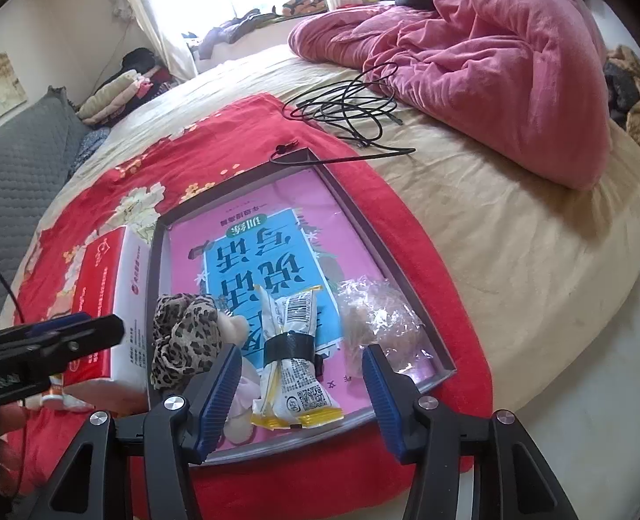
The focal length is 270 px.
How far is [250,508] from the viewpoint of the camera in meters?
0.145

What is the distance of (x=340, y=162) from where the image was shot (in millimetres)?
310

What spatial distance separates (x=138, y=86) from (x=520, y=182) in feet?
6.848

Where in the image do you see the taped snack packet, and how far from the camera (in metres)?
(294, 357), 0.173 metres

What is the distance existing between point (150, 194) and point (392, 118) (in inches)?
18.03

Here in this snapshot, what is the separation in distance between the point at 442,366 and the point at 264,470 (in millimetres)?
150

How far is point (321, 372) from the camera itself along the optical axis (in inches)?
7.39

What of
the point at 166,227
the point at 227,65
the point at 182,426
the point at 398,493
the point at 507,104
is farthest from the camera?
the point at 227,65

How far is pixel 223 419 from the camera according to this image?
0.079m

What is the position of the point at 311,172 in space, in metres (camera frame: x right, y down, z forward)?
(-0.010, -0.113, 0.339)

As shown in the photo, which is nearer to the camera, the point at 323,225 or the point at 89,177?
the point at 323,225

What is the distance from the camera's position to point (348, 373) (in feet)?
0.599

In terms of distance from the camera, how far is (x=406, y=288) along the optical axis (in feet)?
0.640

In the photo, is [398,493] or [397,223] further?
[397,223]

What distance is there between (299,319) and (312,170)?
220mm

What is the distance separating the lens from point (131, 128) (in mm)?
965

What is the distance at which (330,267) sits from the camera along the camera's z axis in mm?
248

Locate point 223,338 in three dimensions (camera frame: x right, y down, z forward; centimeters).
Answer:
(-6.4, 5.2, 16.9)
